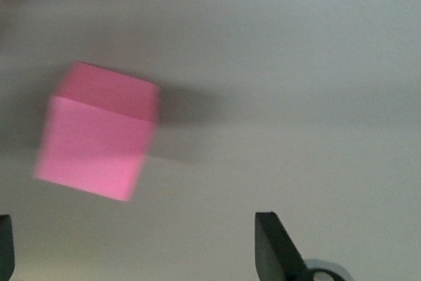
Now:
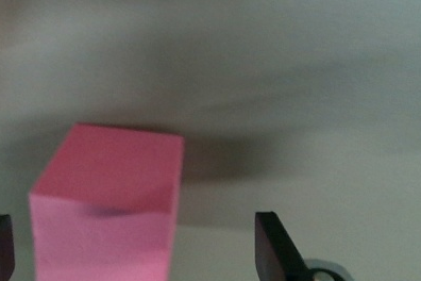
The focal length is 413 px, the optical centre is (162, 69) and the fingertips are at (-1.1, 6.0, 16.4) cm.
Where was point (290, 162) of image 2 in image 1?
[239, 114]
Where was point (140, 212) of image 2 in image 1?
[131, 118]
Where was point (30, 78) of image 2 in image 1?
[49, 21]
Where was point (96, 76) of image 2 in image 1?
[102, 29]
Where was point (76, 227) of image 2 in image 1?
[80, 123]
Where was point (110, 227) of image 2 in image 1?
[106, 128]
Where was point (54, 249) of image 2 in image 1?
[58, 139]
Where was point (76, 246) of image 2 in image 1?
[76, 139]
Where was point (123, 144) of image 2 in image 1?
[115, 81]
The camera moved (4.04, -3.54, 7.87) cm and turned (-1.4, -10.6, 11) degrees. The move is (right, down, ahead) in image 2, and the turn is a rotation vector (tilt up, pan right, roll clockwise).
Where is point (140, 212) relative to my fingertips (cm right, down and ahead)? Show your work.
Match in image 1: (131, 118)
Lens distortion: small
With the camera's turn undone = (131, 118) rotated by (1.4, 10.6, -11) degrees = (216, 106)
Disparity in y = 106 − 212 = -106 px
Pixels from centre = 106 − 69 = 37 px
Depth = (focal length × move down − pixels from centre × move ahead) ÷ disparity = (413 × (-3.54) − 37 × 7.87) ÷ (-106) = (-1462.02 − 291.19) ÷ (-106) = -1753.21 ÷ (-106) = 16.5 cm
Right of the camera = (x − centre x) × depth ÷ focal length = (140 − 162) × 16.5 ÷ 413 = -0.9 cm
Down from the camera = (y − centre y) × depth ÷ focal length = (212 − 69) × 16.5 ÷ 413 = 5.7 cm
From the fingertips = (right, down, depth) − fingertips = (-0.9, 5.7, 16.5) − (-1.1, 6.0, 16.4) = (0.2, -0.3, 0.1) cm
Between the fingers? yes
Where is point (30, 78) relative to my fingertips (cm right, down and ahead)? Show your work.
Match in image 1: (49, 21)
Lens distortion: small
With the camera's turn undone = (49, 21) rotated by (1.4, 10.6, -11) degrees = (120, 27)
Disparity in x = 120 − 30 = 90 px
Pixels from centre = 120 − 162 = -42 px
Depth = (focal length × move right − pixels from centre × move ahead) ÷ disparity = (413 × 4.04 − (-42) × 7.87) ÷ 90 = (1668.52 − (-330.54)) ÷ 90 = 1999.06 ÷ 90 = 22.2 cm
Right of the camera = (x − centre x) × depth ÷ focal length = (30 − 162) × 22.2 ÷ 413 = -7.1 cm
Down from the camera = (y − centre y) × depth ÷ focal length = (78 − 69) × 22.2 ÷ 413 = 0.5 cm
From the fingertips = (right, down, depth) − fingertips = (-7.1, 0.5, 22.2) − (-1.1, 6.0, 16.4) = (-6.0, -5.5, 5.8) cm
Between the fingers? no
